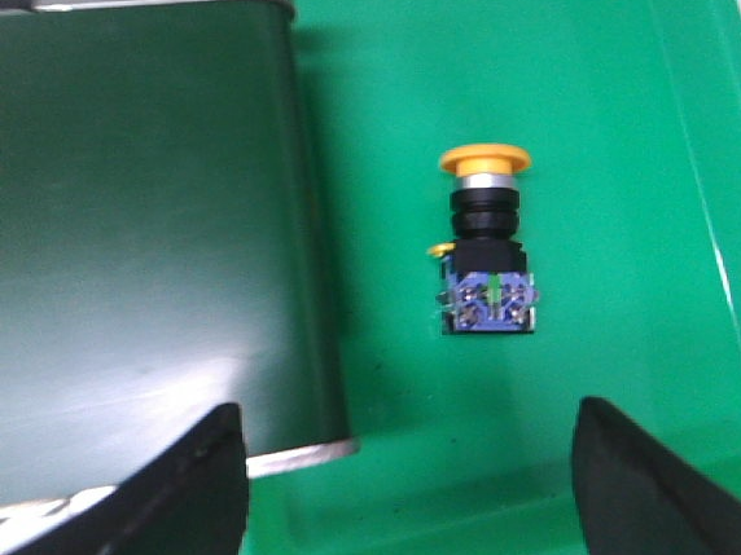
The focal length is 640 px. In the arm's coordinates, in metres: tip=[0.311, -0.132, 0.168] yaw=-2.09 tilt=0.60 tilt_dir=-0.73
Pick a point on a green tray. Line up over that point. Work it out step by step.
Green tray: at (683, 313)
Spot straight below the gripper: (372, 437)
Gap right in the image ≈ 0.148 m
Gap up in the image ≈ 0.053 m
Image right, in the arm's axes = (cos(yaw), sin(yaw)) = (cos(-2.09), sin(-2.09)) = (-0.496, -0.868)
Image up, in the arm's axes = (-sin(yaw), cos(yaw)) = (0.868, -0.496)
Move = gap right · image right + gap up · image up = 0.148 · (-0.496, -0.868) + 0.053 · (0.868, -0.496) = (-0.027, -0.155) m
Goal = tip + move = (0.311, -0.132) + (-0.027, -0.155) = (0.284, -0.287) m
Distance to move = √((-0.027)² + (-0.155)²) = 0.157 m
Lined up already (within 0.02 m)? 0.157 ≥ 0.02, so no
